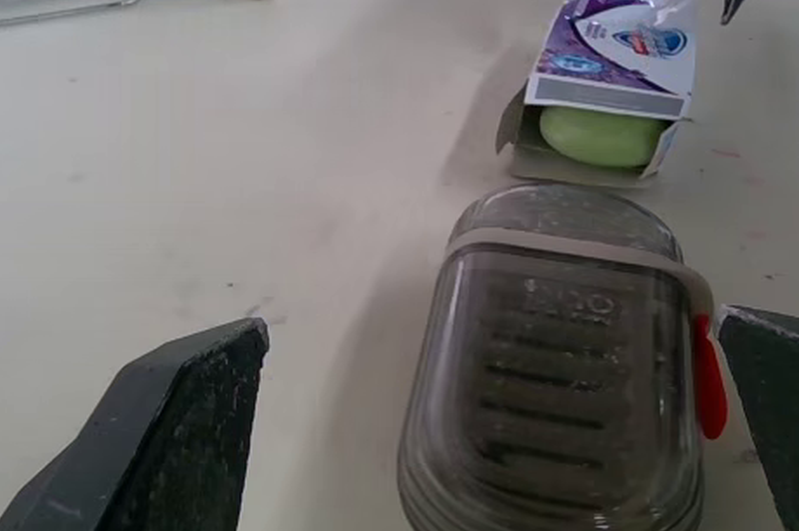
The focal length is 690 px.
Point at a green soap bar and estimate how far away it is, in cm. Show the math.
Pixel: (607, 139)
Opposite edges: (540, 130), (656, 146)
Apparent span = √((656 − 540)² + (146 − 130)²) = 117 px
Physical span ≈ 4.3 cm
Distance = focal length × physical span ÷ apparent span = 690 × 4.3 ÷ 117 = 25.4 cm
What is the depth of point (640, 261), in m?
0.165
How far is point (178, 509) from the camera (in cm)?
6.8
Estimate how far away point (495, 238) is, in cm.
16.9
